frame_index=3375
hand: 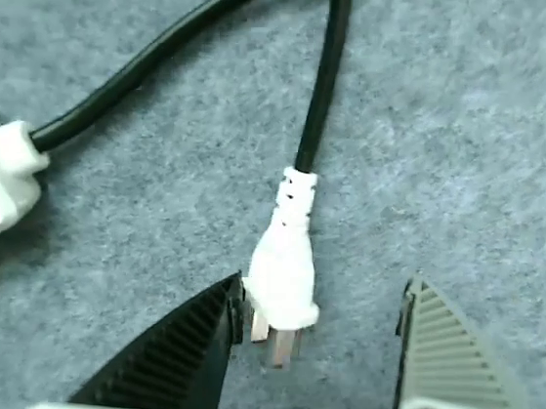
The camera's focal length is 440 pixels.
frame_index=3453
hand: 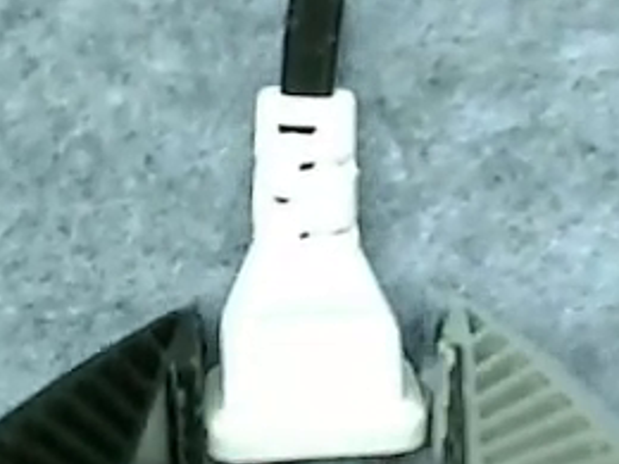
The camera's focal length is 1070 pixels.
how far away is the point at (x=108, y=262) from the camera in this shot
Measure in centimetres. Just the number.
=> 11.4
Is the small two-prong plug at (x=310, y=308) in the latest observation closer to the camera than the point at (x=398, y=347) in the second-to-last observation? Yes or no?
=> Yes
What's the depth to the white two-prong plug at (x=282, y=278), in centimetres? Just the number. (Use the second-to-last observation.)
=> 11.1
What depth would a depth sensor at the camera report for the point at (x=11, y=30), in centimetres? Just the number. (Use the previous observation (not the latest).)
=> 9.6
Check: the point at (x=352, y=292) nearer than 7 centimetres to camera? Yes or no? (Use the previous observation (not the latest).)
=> No
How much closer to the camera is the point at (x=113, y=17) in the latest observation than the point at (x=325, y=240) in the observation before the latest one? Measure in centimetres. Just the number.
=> 2.3
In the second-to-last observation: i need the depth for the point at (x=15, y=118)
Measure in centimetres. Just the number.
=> 10.3
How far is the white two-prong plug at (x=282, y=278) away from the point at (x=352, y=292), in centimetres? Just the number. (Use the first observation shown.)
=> 3.1
